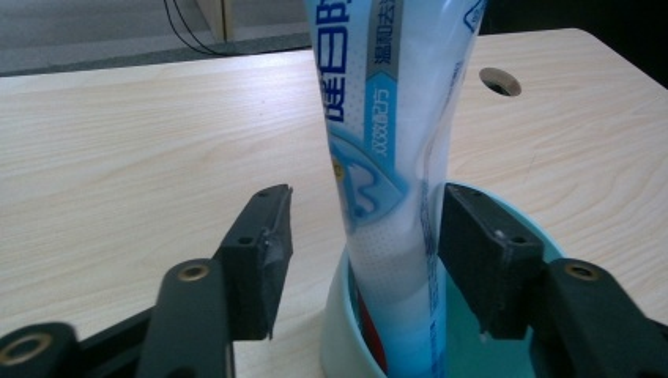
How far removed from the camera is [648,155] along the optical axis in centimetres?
34.9

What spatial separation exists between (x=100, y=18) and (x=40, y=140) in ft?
4.644

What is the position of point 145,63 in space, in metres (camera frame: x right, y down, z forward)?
(-0.667, -0.444, 1.201)

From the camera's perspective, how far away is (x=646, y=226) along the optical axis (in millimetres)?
288

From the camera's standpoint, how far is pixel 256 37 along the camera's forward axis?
1.419 meters

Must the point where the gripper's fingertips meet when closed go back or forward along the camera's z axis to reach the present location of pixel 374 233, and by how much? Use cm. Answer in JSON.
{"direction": "back", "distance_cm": 2.3}

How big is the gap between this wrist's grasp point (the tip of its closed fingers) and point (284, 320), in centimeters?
10.8

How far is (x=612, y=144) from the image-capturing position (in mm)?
349

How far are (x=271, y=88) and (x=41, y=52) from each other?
1.300 m

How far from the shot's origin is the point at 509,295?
2.87 inches

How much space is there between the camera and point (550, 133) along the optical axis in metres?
0.339

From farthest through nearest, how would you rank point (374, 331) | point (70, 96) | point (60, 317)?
point (70, 96) > point (60, 317) > point (374, 331)

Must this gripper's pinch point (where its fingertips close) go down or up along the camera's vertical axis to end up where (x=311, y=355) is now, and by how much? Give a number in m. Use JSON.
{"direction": "down", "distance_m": 0.082}

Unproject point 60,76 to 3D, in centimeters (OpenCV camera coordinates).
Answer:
(-21.1, -8.7, 26.2)

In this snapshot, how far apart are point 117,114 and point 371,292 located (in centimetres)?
24.3

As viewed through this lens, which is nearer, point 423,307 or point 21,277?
point 423,307

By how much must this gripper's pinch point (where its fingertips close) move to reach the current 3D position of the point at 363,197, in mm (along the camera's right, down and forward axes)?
(-2, -5, -28)

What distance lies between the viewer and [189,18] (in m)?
1.391

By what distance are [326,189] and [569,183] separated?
22.0 centimetres

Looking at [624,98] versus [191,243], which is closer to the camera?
[191,243]

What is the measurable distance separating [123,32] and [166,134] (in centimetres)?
134.0

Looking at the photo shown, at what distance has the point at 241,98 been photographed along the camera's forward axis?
0.285 metres

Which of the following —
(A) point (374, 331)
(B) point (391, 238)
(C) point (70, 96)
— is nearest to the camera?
(B) point (391, 238)

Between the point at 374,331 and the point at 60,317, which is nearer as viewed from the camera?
the point at 374,331

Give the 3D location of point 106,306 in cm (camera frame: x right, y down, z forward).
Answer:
(-12.0, 6.2, 17.8)

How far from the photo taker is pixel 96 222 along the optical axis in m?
0.202

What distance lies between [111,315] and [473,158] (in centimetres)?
28.1
